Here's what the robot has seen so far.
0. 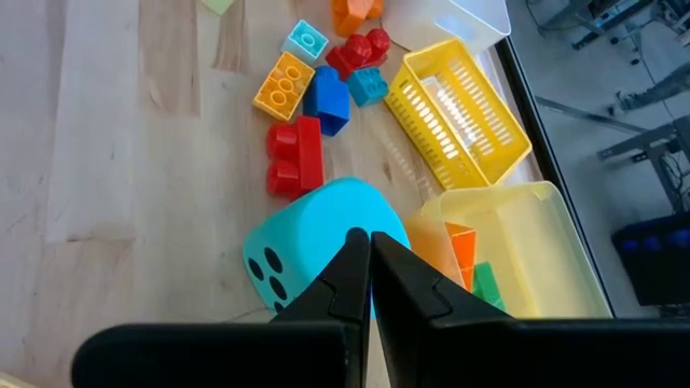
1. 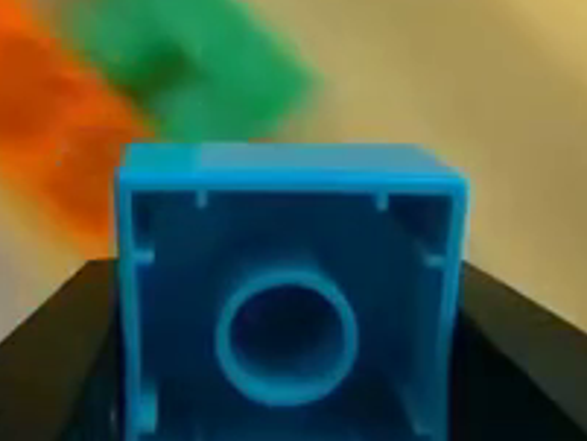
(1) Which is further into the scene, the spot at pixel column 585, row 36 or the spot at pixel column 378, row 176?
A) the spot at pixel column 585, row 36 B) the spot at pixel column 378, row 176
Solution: A) the spot at pixel column 585, row 36
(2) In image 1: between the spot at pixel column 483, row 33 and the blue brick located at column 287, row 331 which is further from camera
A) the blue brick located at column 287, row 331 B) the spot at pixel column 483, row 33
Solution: B) the spot at pixel column 483, row 33
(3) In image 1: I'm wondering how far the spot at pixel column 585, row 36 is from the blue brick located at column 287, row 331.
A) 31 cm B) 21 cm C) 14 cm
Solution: B) 21 cm
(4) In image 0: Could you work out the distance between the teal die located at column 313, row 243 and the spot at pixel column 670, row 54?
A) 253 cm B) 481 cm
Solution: B) 481 cm
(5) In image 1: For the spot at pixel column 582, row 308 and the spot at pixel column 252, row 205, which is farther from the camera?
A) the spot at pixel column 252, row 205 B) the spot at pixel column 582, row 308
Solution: B) the spot at pixel column 582, row 308
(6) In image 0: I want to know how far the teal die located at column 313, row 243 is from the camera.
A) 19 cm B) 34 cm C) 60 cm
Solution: A) 19 cm
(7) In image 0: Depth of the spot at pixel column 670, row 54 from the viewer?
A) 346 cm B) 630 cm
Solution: A) 346 cm
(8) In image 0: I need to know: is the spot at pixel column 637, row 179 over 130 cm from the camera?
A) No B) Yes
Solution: B) Yes
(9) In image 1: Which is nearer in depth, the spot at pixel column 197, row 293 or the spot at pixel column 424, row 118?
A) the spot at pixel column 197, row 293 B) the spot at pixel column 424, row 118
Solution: A) the spot at pixel column 197, row 293
